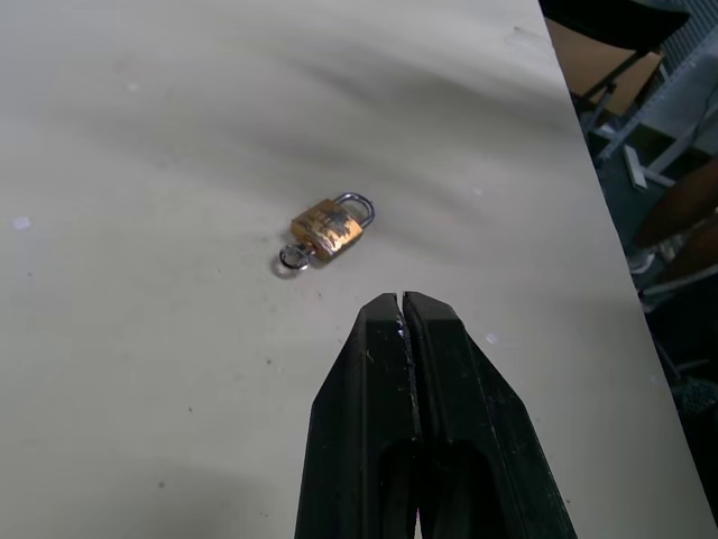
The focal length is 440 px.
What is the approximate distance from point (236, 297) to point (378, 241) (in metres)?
0.067

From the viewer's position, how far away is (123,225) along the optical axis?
16.1cm

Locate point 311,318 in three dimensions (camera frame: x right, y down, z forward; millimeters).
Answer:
(-17, 17, 163)

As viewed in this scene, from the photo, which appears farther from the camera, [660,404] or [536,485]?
[660,404]

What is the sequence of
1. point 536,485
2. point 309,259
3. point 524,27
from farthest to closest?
point 524,27 → point 309,259 → point 536,485

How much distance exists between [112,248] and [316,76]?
0.518 feet

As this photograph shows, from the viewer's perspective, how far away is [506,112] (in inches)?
11.83

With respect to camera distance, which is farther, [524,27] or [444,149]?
[524,27]

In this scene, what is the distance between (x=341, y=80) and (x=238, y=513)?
0.752 ft

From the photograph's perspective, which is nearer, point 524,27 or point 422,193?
point 422,193

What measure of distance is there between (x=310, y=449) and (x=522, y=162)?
250 millimetres

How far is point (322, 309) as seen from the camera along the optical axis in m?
0.167

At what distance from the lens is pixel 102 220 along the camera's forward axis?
6.26 inches

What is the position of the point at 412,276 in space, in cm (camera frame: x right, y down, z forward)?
(2.4, 0.2, 18.8)

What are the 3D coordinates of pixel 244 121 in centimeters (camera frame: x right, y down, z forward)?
(-5.4, -7.2, 21.2)

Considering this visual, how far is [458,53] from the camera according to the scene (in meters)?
0.336

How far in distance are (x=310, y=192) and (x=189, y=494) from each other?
12.8cm

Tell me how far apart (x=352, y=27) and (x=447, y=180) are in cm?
14.9

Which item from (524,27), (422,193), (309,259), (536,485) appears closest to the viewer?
(536,485)

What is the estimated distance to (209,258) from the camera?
0.164 meters

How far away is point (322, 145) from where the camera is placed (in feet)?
0.719

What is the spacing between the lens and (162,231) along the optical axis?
0.164 metres

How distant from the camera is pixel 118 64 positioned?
0.207 m
